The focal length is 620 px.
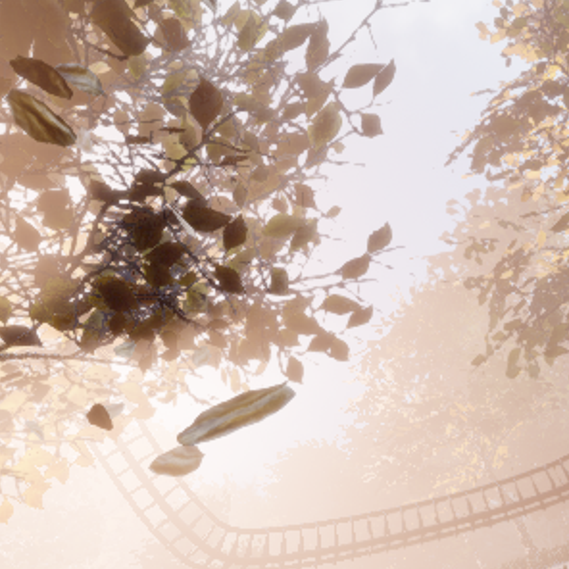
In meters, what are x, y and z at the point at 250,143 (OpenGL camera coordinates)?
(-0.25, 1.19, -5.87)

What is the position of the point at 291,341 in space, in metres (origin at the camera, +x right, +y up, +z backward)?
(0.14, -0.83, -8.46)

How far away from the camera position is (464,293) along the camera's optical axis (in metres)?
52.0

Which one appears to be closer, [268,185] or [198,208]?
[198,208]

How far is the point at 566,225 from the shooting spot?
1824cm

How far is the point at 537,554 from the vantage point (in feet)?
143

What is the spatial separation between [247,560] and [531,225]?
52624mm

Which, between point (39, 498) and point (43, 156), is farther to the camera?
point (39, 498)

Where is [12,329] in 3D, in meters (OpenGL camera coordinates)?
(-2.89, -0.57, -7.17)

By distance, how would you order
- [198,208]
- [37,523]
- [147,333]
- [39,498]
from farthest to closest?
[37,523]
[39,498]
[147,333]
[198,208]

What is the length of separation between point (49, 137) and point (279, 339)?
5667mm

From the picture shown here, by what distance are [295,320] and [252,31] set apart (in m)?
3.71

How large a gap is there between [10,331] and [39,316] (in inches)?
26.3

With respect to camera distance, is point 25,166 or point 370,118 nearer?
point 25,166

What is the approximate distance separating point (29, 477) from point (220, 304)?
4893 millimetres

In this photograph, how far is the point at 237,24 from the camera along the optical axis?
27.5ft

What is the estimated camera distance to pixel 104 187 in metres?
5.61

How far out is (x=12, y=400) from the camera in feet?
29.9

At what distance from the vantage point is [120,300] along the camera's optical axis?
6722 millimetres

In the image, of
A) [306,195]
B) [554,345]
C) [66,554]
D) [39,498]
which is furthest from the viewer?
[66,554]

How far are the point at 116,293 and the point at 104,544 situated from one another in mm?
55657

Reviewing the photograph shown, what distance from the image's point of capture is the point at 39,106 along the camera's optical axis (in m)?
2.98

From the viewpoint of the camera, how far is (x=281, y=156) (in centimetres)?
816
